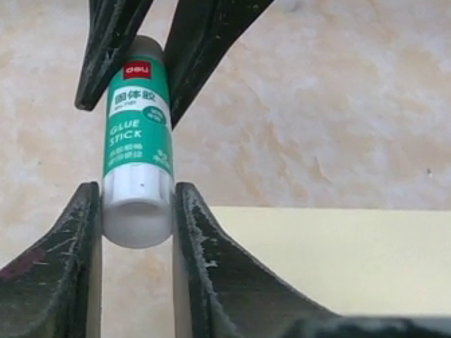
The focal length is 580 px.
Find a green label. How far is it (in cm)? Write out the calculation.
Pixel: (138, 133)
Edge pixels: (108, 116), (169, 116)
Apparent span = 169 − 108 = 61 px
Real span ≈ 1.7 cm
Depth = focal length × real span / apparent span = 580 × 1.7 / 61 = 16.2 cm
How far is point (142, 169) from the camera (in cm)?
14.3
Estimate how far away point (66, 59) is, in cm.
49.8
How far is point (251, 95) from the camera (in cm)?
49.2
